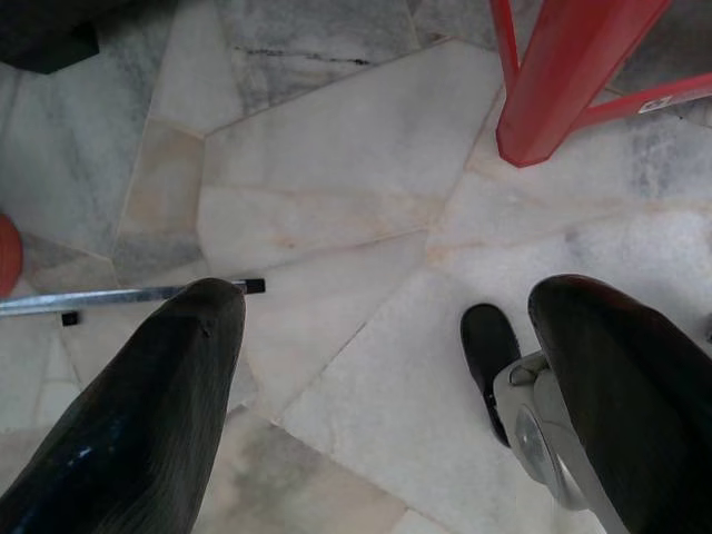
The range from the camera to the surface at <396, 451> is 0.632 meters.
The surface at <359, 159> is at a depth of 0.656 meters.
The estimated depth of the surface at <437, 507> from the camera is 0.619 meters.
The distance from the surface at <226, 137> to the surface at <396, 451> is 0.530 meters.
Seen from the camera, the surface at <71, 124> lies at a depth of 0.769 meters.
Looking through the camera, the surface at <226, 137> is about 0.698 meters away.
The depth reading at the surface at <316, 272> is 0.664 meters.
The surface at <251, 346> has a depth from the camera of 0.680 meters.
